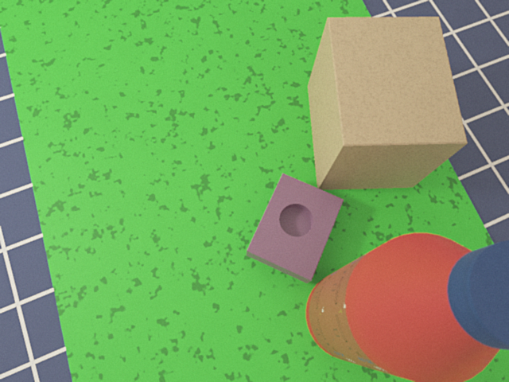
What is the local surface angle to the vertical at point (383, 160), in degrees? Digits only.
0

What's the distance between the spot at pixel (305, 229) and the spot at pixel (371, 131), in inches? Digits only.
3.6

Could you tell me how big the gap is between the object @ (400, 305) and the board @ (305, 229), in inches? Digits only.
0.2

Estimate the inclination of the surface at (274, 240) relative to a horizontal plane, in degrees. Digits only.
0

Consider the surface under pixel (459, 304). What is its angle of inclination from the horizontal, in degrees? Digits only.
90

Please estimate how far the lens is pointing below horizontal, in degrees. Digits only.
71

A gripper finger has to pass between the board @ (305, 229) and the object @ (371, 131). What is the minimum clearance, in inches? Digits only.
0.2

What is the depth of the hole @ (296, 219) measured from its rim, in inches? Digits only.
0.4

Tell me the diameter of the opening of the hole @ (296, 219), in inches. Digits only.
1.0

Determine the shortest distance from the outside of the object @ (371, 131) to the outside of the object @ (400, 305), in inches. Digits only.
2.5

